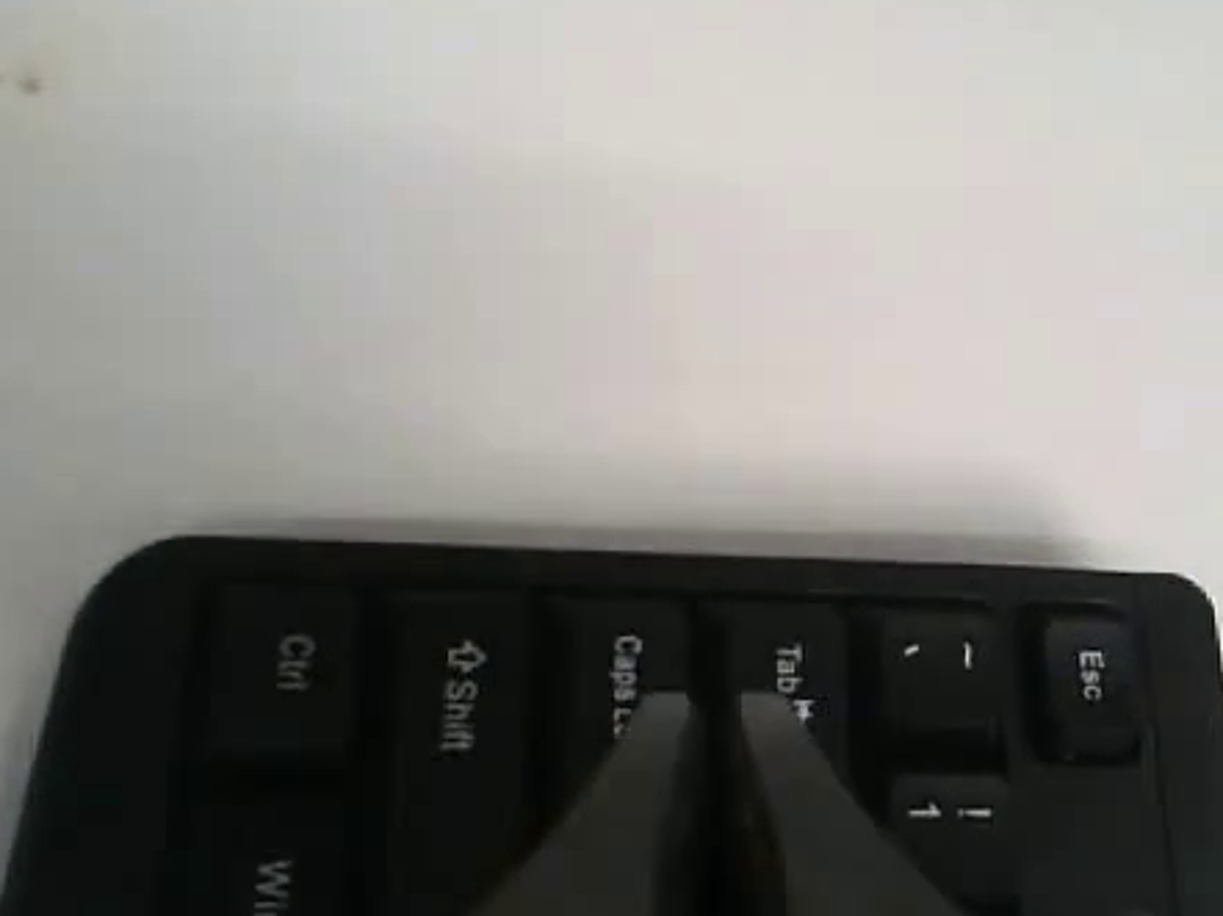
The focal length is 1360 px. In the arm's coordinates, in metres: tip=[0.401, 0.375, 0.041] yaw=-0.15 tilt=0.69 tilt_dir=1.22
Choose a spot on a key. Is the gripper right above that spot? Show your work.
Key: pixel (460, 814)
Spot straight below the gripper: (632, 884)
Gap right in the picture ≈ -0.021 m
Gap up in the picture ≈ 0.006 m
Picture right, in the arm's axes = (cos(yaw), sin(yaw)) = (cos(-0.15), sin(-0.15)) = (0.989, -0.149)
Picture up, in the arm's axes = (-sin(yaw), cos(yaw)) = (0.149, 0.989)
Move = gap right × picture right + gap up × picture up = -0.021 × (0.989, -0.149) + 0.006 × (0.149, 0.989) = (-0.020, 0.009) m
New position = tip + move = (0.401, 0.375) + (-0.020, 0.009) = (0.381, 0.384) m
Length of the move = √((-0.020)² + 0.009²) = 0.022 m
Lined up (within 0.02 m)? 0.022 ≥ 0.02, so no
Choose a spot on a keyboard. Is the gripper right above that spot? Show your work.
Keyboard: pixel (314, 745)
Spot straight below the gripper: (632, 884)
Gap right in the picture ≈ -0.037 m
Gap up in the picture ≈ 0.014 m
Picture right, in the arm's axes = (cos(yaw), sin(yaw)) = (cos(-0.15), sin(-0.15)) = (0.989, -0.149)
Picture up, in the arm's axes = (-sin(yaw), cos(yaw)) = (0.149, 0.989)
Move = gap right × picture right + gap up × picture up = -0.037 × (0.989, -0.149) + 0.014 × (0.149, 0.989) = (-0.035, 0.019) m
New position = tip + move = (0.401, 0.375) + (-0.035, 0.019) = (0.366, 0.394) m
Length of the move = √((-0.035)² + 0.019²) = 0.040 m
Lined up (within 0.02 m)? 0.040 ≥ 0.02, so no
